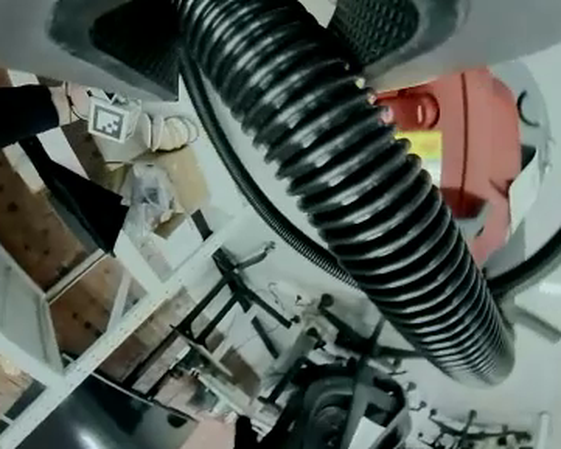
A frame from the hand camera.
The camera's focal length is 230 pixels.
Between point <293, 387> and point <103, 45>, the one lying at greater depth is point <293, 387>.
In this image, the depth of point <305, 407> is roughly 76.5cm.
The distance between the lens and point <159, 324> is 140.8cm.
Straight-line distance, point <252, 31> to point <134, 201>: 83.5cm.
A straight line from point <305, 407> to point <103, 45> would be 104.7cm long.
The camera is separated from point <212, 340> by 179.9cm.
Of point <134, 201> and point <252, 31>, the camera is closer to point <252, 31>.
